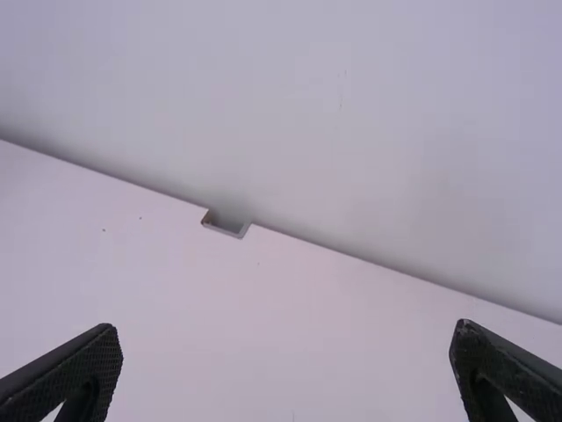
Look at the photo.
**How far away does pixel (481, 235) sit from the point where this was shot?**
38.6 centimetres

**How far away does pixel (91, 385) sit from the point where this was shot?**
8.3 centimetres

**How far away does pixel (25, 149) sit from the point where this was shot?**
54.8 centimetres

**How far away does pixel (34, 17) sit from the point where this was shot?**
39.4 centimetres

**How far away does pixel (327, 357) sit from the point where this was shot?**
36.9 centimetres

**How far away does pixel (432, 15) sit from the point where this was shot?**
26.1 centimetres

